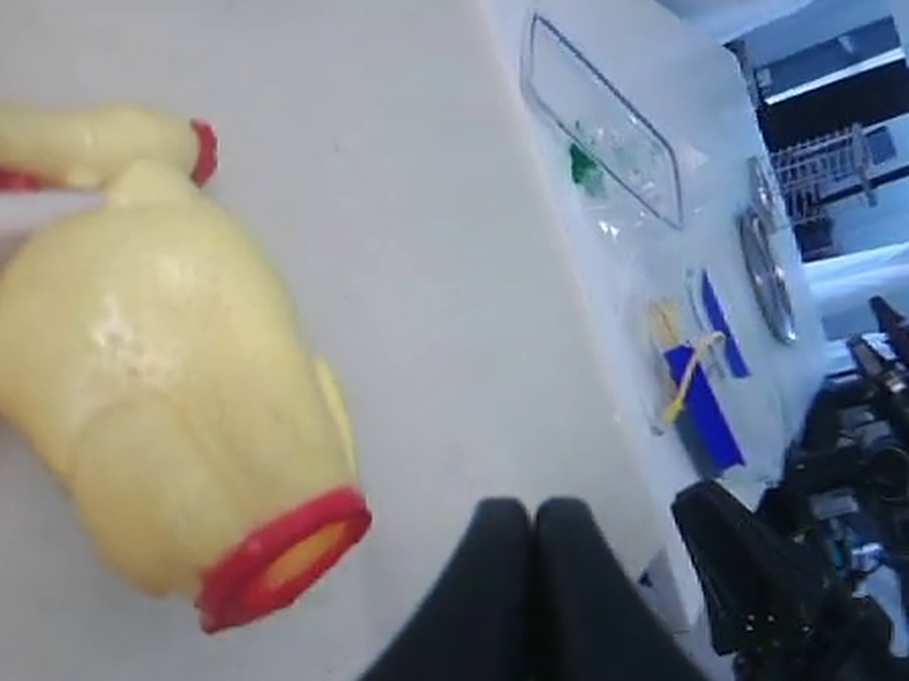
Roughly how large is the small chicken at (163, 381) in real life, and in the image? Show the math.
Real span: about 12.3 cm
Edge pixels: (42, 227), (317, 578)
Span in pixels = sqrt((317 - 42)^2 + (578 - 227)^2) = 446 px
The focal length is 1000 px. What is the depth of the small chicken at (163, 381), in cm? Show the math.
Depth = focal length * real span / span in pixels = 1000 * 12.3 / 446 = 27.6 cm
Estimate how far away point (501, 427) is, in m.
0.705
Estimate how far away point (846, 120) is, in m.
3.666
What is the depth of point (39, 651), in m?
0.340
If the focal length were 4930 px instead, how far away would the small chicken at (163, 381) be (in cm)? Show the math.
Depth = focal length * real span / span in pixels = 4930 * 12.3 / 446 = 136.0 cm
